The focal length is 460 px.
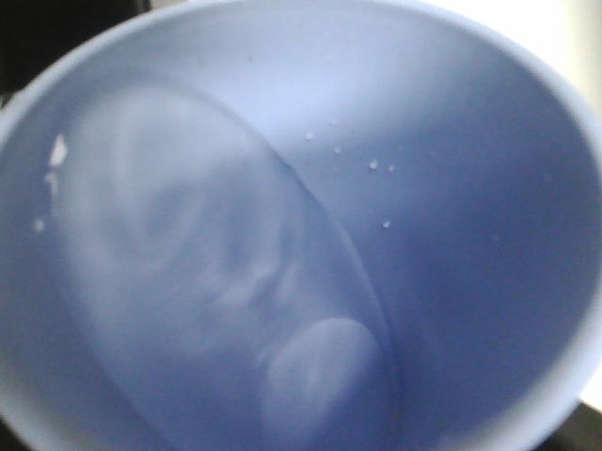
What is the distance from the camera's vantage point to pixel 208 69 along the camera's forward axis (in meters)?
0.088

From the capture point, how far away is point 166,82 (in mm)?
86

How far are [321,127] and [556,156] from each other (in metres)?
0.043

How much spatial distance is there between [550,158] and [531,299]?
0.080 feet

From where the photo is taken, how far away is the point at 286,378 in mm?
94

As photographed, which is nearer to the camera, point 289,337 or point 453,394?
point 453,394

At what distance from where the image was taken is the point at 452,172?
0.292 feet

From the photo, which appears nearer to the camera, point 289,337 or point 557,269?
point 557,269

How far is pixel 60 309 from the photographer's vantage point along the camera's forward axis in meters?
0.069

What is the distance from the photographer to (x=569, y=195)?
74 mm

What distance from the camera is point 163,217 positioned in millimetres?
87

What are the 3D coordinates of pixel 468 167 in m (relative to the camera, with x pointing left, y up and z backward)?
(-0.031, 0.009, -0.087)

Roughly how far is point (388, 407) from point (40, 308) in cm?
6.4

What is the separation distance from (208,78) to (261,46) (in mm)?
12

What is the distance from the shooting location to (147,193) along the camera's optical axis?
0.086 m

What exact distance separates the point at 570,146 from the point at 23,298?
0.285 feet

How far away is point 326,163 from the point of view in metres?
0.096

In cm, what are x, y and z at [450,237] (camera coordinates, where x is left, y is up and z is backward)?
(-2.8, -0.4, -8.9)

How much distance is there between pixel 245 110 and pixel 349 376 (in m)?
0.058

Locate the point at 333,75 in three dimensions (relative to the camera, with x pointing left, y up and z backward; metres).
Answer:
(-0.006, 0.027, -0.090)
